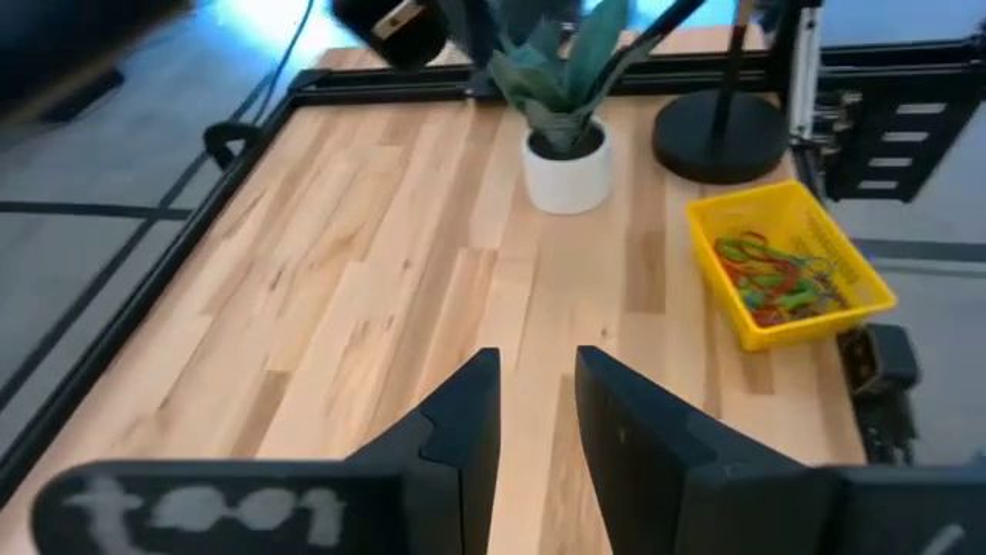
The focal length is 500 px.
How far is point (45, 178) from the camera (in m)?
2.45
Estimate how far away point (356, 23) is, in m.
0.28
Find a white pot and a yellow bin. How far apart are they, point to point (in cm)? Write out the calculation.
White pot: pixel (566, 182), depth ≈ 54.6 cm
Yellow bin: pixel (775, 210), depth ≈ 49.1 cm
Offset in the image plane ≈ 20.4 cm
Depth offset = 54.6 - 49.1 = 5.5 cm
Total distance = √(offset in the image plane² + depth offset²) = √(20.4² + 5.5²) = 21.1 cm
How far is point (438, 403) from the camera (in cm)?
7.8
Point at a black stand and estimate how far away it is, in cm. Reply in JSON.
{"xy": [720, 128], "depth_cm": 58.8}
